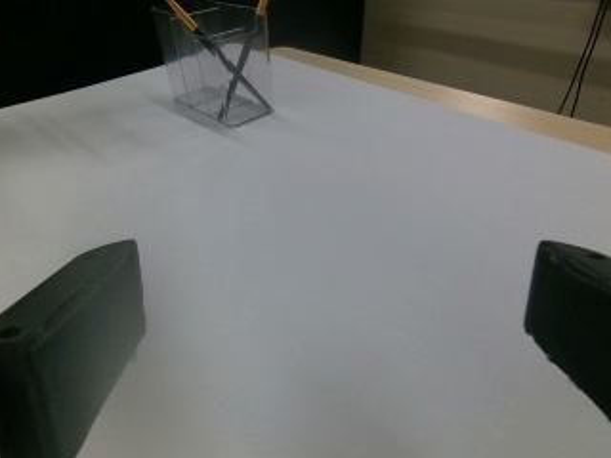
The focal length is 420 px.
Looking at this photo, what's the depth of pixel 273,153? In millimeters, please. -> 373 millimeters.
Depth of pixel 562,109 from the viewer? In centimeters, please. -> 131.0 centimeters.
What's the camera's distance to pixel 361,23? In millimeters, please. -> 1360 millimeters.
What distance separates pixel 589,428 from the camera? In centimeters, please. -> 17.0 centimeters.
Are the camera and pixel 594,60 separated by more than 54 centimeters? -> Yes.
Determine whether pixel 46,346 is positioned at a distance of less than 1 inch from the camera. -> No.
